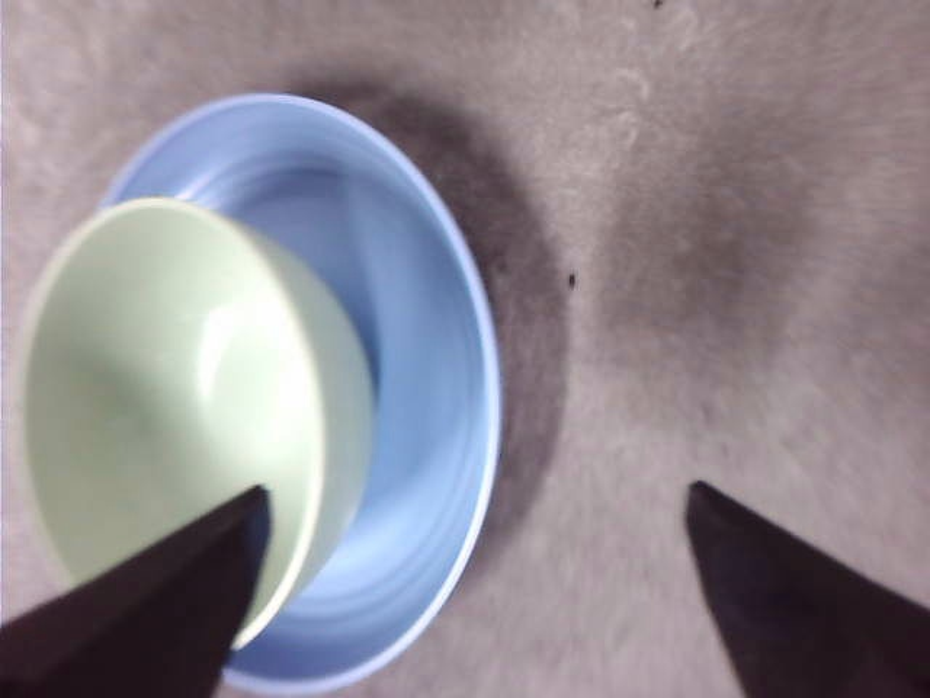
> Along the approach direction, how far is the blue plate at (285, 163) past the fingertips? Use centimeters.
14.0
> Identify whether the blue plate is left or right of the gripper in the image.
left
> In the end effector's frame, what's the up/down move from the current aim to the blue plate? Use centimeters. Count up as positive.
+4.8
